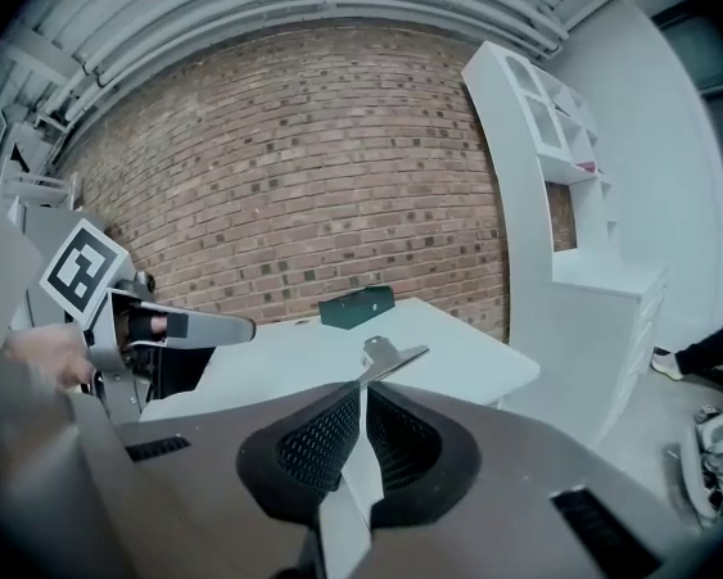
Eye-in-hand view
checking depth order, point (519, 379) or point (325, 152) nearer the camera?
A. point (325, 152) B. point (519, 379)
B.
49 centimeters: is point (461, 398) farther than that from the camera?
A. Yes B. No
B.
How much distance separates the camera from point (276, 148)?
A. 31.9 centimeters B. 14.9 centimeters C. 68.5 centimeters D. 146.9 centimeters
C.
